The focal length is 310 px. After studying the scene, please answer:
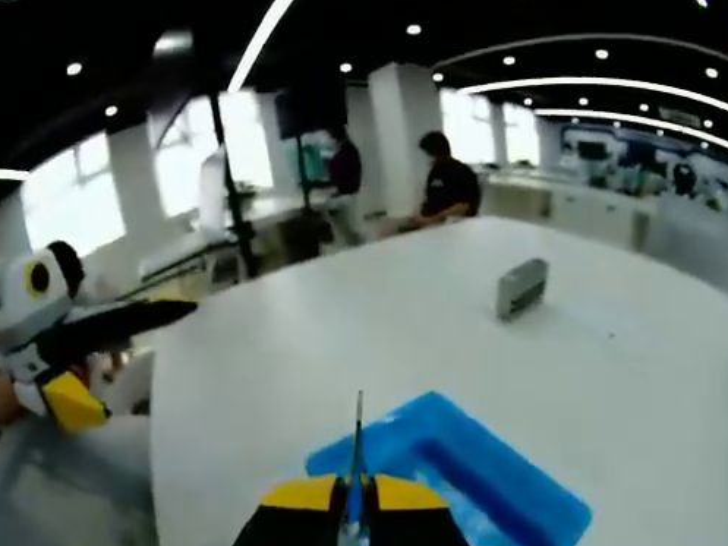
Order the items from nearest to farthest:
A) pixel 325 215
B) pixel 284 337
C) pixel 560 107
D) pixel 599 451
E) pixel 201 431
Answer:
pixel 599 451
pixel 201 431
pixel 284 337
pixel 325 215
pixel 560 107

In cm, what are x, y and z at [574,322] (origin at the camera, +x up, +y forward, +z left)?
(-6.2, 39.4, -32.5)

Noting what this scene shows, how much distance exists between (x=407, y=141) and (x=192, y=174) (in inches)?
103.56

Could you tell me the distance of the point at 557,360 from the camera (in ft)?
1.055

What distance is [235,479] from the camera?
8.67 inches

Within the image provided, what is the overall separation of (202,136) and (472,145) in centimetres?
410.2

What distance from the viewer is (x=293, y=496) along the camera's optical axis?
0.232 feet

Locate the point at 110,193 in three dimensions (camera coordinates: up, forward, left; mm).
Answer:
(1135, 2781, 3027)

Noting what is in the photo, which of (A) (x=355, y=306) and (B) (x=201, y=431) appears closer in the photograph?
(B) (x=201, y=431)

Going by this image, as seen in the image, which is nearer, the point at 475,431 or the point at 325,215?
the point at 475,431

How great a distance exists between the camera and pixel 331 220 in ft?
7.603

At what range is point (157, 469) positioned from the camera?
0.736 ft

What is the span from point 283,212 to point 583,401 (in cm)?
200.2

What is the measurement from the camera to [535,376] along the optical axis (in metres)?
0.303

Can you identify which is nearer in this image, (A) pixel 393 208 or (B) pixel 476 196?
(B) pixel 476 196

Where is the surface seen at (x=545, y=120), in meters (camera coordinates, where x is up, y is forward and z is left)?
(3.283, 5.029, -3.666)

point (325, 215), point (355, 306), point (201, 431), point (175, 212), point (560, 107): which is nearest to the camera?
point (201, 431)

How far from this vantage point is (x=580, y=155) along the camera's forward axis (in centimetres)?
391.8

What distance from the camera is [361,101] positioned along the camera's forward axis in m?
4.039

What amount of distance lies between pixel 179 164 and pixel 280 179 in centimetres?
136.7

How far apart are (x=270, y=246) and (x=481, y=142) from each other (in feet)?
13.859

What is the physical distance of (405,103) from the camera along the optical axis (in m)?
3.415

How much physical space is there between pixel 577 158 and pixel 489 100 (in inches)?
73.79
